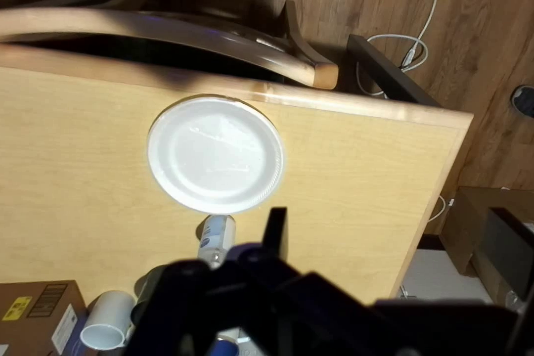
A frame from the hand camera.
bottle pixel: (216, 238)
